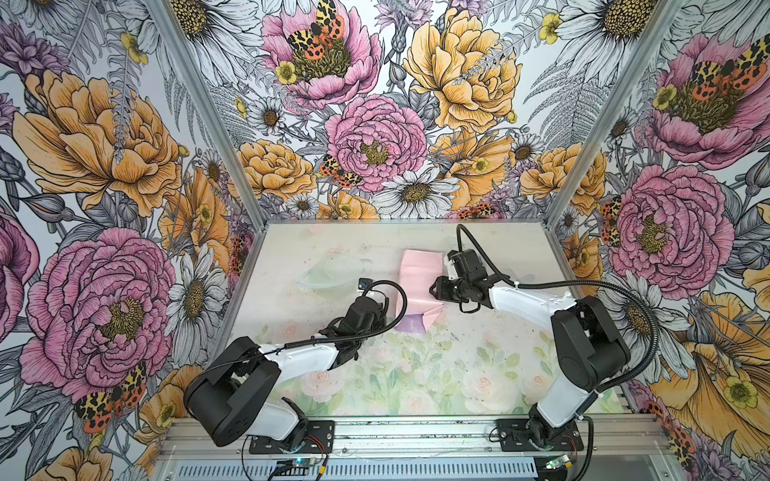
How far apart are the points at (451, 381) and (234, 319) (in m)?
0.69
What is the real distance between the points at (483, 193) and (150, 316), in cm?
110.2
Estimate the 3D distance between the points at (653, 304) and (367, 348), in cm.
77.7
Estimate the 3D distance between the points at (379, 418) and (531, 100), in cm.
101.6
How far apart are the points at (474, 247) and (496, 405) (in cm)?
44.1
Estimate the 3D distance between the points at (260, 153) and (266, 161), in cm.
3.4
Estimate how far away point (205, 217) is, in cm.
91.9
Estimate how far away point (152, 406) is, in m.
0.71
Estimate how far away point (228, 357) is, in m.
0.47
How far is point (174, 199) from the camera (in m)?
0.79
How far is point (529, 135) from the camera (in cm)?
101.5
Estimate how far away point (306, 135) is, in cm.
100.1
